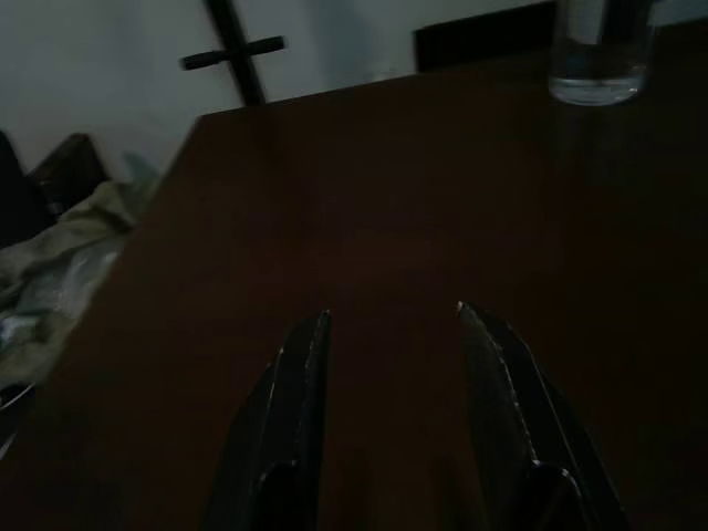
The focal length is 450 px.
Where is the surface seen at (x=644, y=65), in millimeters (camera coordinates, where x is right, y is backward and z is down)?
(237, -373, -165)

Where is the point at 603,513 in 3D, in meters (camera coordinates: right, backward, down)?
(0.035, -0.065, 0.035)

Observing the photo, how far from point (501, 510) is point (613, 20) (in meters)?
0.395

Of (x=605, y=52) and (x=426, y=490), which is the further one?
(x=605, y=52)

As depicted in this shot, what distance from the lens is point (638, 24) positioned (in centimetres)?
34.6

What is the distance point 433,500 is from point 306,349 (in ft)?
0.420

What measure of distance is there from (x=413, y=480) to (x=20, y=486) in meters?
0.196

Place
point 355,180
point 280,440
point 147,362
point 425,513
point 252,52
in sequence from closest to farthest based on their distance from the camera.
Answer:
point 280,440
point 425,513
point 147,362
point 355,180
point 252,52

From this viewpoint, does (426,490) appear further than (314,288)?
No

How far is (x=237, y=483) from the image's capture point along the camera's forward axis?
66mm

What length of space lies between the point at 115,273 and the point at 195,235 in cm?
6.7

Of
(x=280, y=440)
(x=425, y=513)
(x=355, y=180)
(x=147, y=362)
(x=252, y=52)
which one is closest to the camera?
(x=280, y=440)

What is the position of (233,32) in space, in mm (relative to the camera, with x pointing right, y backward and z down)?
(-265, -1001, -514)

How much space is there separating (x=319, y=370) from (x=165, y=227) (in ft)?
1.146

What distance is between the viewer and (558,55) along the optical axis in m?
0.399

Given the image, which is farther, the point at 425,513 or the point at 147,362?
the point at 147,362

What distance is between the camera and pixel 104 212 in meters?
0.921

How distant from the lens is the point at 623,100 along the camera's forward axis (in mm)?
386

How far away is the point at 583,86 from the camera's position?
15.34 inches

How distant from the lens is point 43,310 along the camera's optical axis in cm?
90.0

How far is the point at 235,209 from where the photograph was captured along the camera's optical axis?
1.290 feet

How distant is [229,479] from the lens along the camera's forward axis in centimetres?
6.8

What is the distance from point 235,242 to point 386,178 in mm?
133
